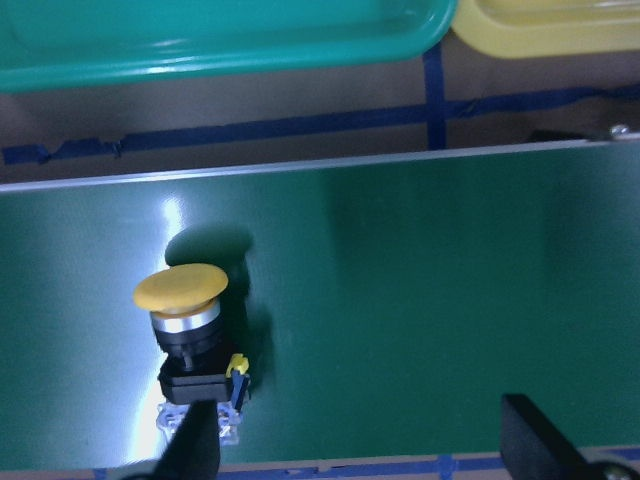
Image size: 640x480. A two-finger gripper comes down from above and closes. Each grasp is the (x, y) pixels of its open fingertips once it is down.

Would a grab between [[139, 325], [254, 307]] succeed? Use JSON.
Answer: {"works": true}

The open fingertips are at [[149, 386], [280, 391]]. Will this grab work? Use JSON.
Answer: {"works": true}

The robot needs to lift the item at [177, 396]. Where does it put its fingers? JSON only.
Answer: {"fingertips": [[152, 368], [272, 347]]}

